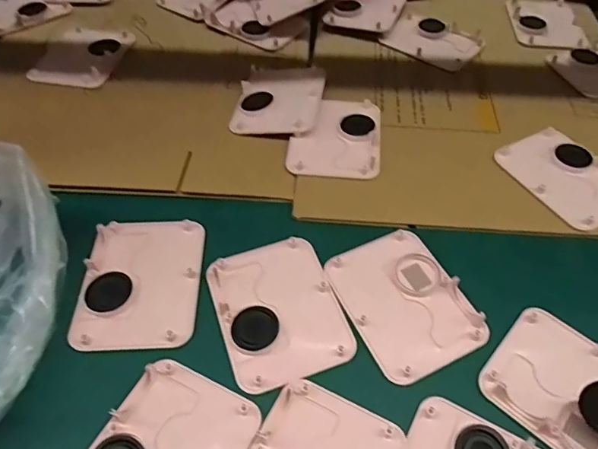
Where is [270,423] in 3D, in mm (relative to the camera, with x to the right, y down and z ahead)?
(-20, 142, 344)

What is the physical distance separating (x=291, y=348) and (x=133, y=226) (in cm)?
19.6

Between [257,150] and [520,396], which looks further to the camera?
[257,150]

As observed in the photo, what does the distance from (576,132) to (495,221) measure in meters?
0.185

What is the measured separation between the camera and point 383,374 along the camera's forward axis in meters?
0.367

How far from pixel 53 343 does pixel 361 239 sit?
271 millimetres

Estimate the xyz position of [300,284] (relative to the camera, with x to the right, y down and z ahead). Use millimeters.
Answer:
(2, 52, 414)

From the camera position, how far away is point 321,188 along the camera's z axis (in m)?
0.484

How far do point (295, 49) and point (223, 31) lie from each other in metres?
0.105

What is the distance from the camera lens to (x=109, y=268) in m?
0.429

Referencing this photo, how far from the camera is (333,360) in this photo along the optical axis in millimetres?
373

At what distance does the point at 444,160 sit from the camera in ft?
1.662

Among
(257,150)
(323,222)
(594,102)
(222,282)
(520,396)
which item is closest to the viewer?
(520,396)

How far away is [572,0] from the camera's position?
74.3 centimetres

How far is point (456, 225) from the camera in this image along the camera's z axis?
0.457 meters

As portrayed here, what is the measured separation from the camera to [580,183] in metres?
0.476

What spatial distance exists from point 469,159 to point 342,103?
157 mm

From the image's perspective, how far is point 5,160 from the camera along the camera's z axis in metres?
0.398

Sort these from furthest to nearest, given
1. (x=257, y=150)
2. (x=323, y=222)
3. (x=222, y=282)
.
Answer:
(x=257, y=150)
(x=323, y=222)
(x=222, y=282)

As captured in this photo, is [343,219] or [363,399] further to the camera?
[343,219]

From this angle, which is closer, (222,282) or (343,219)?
(222,282)

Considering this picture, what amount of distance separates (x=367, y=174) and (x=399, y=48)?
0.249 m

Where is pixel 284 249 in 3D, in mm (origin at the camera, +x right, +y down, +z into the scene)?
(-13, 23, 437)
